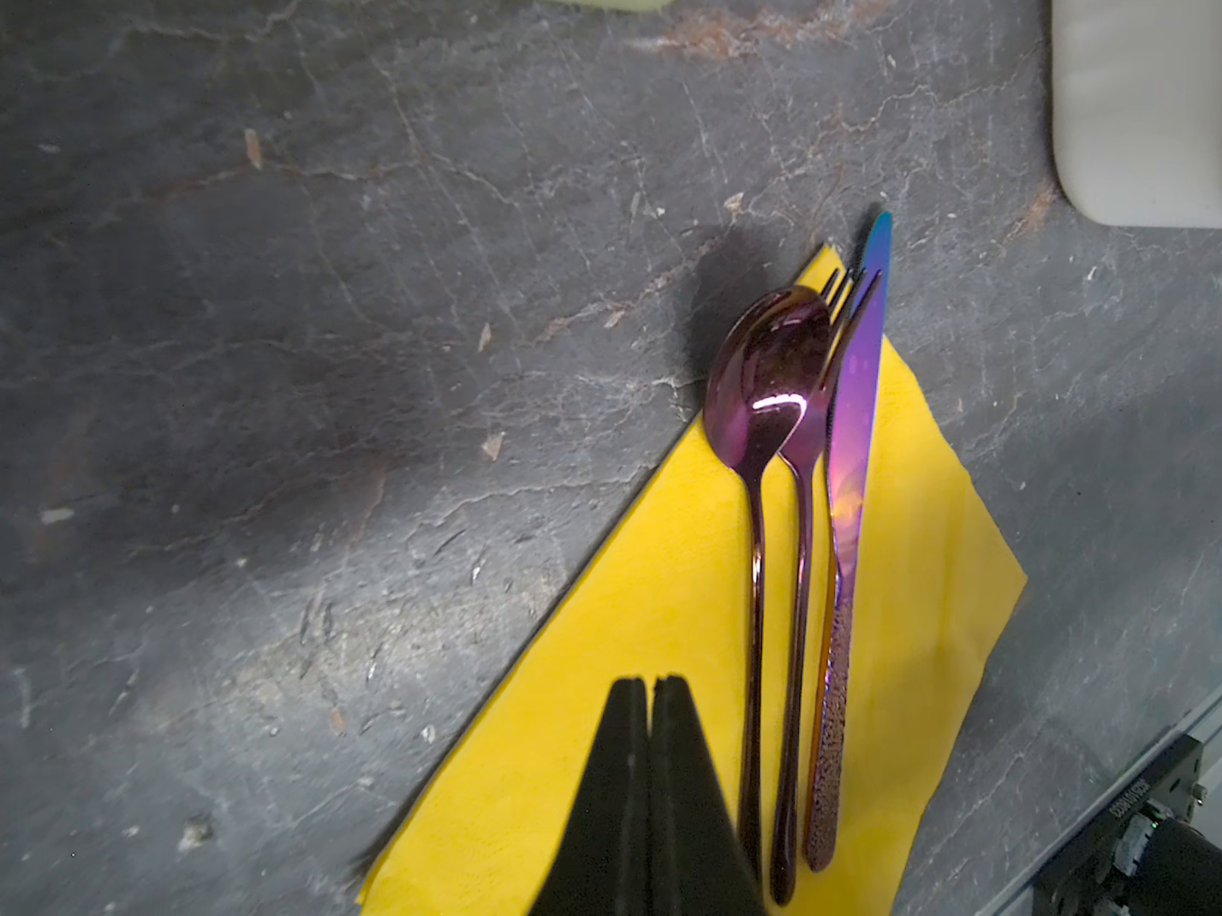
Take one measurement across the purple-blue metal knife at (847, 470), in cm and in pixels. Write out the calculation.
Physical span ≈ 21.8 cm
Edges: (811, 868), (870, 231)
Span in the image = sqrt((870 - 811)^2 + (868 - 231)^2) = 640 px
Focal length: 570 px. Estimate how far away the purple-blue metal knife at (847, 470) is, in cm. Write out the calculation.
Distance = focal length * physical span / span in the image = 570 * 21.8 / 640 = 19.4 cm
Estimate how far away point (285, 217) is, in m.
0.11
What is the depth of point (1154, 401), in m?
0.31
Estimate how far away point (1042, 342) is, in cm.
24.8
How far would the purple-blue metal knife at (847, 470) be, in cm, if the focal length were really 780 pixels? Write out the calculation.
Distance = focal length * physical span / span in the image = 780 * 21.8 / 640 = 26.6 cm
